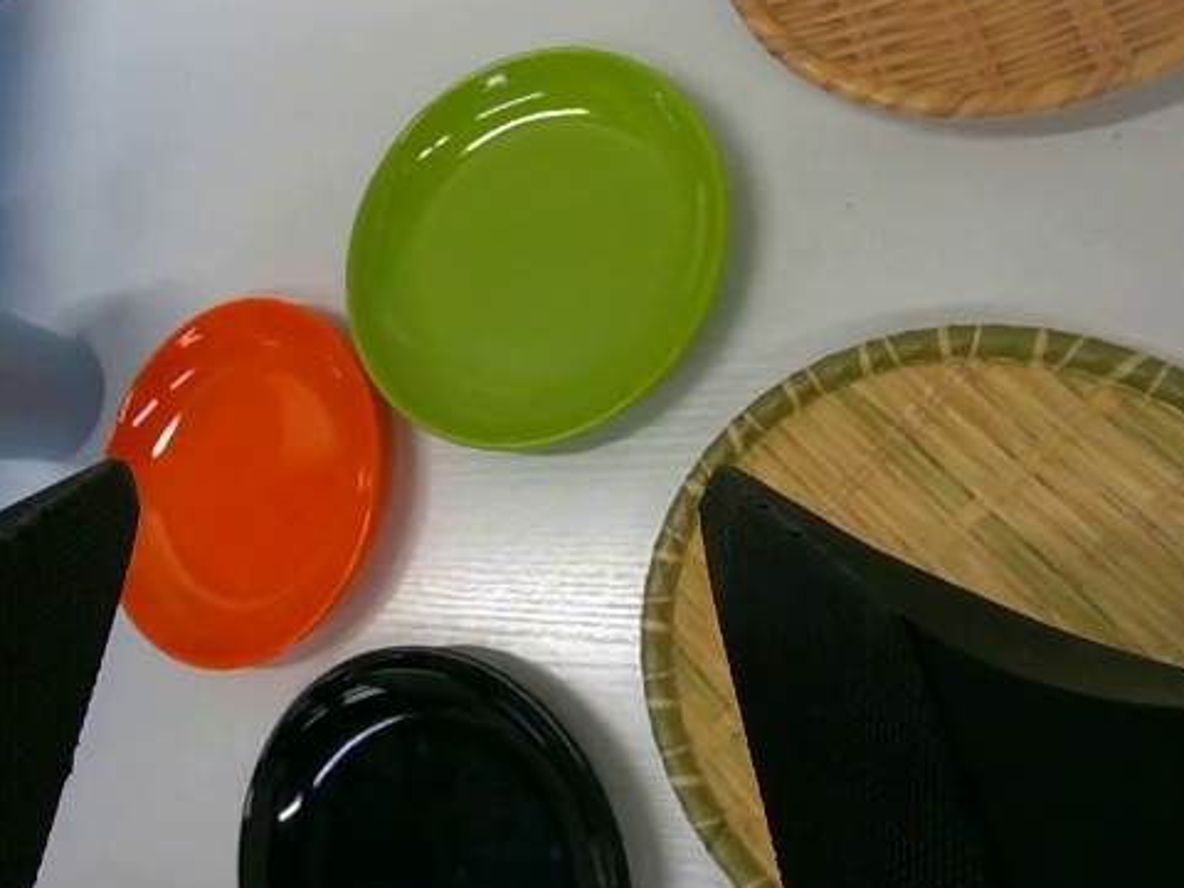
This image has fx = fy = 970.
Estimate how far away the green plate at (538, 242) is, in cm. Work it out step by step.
Actual size ≈ 14.7 cm
Opposite edges: (537, 53), (537, 445)
Size in the image = 445 - 53 = 392 px
Depth = focal length · actual size / size in the image = 970 · 14.7 / 392 = 36.4 cm
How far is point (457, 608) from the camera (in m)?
0.346
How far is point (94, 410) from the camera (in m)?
0.466
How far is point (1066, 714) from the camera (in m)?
0.060
